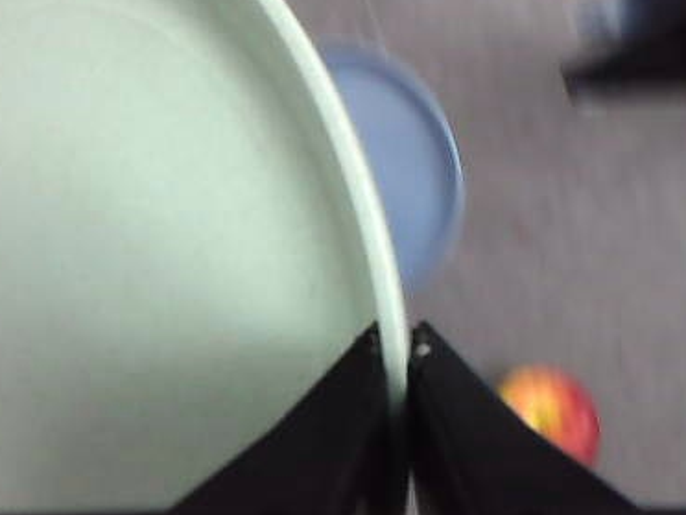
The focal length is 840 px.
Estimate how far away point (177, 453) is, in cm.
16.3
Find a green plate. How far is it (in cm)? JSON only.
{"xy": [56, 163], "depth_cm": 17.1}
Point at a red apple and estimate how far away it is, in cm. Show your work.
Pixel: (552, 412)
Endpoints: (511, 370), (600, 440)
Size in pixels = √((600 - 511)² + (440 - 370)²) = 113 px
True size ≈ 7.3 cm
Depth = focal length × true size / size in pixels = 840 × 7.3 / 113 = 54.3 cm
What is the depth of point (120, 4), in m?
0.16
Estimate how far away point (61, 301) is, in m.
0.17
